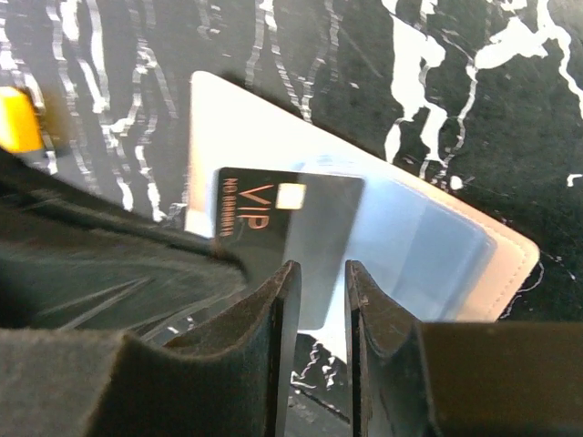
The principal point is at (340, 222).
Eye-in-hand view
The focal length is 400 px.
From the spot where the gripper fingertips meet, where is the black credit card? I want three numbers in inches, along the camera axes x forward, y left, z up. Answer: (0.2, 0.5, 0.8)
